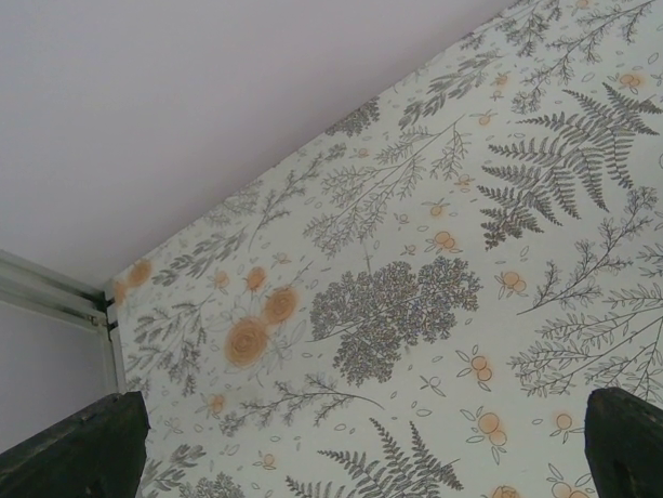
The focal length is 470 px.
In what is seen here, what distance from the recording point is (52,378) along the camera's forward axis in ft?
1.413

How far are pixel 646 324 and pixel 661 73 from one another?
19.1cm

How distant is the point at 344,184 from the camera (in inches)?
16.11

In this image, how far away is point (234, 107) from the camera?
1.353 feet

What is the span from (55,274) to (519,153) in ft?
1.475

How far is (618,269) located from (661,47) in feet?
0.601

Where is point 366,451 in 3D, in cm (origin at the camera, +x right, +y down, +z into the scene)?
(2.3, 13.3, 30.6)

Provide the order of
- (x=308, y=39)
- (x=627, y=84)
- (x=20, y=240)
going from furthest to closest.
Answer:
(x=20, y=240), (x=308, y=39), (x=627, y=84)

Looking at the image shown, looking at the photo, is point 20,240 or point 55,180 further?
point 20,240

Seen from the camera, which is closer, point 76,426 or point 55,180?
point 76,426

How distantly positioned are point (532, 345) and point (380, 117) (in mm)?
241

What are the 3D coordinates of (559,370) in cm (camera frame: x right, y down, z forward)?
(13.8, 7.4, 27.6)

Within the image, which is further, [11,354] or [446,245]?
[11,354]

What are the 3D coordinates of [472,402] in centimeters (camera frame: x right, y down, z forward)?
(8.9, 9.6, 29.0)

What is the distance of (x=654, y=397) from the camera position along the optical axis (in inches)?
9.80

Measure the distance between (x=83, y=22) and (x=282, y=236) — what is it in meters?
0.211

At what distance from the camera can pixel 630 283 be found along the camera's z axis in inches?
10.95

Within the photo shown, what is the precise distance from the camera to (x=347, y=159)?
1.380 feet

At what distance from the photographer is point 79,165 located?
401 mm

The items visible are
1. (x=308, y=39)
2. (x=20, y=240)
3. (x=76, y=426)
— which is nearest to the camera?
(x=76, y=426)

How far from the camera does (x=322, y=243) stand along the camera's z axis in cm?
39.3

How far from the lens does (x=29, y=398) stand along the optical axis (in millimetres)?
401

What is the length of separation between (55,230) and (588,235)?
0.449 metres
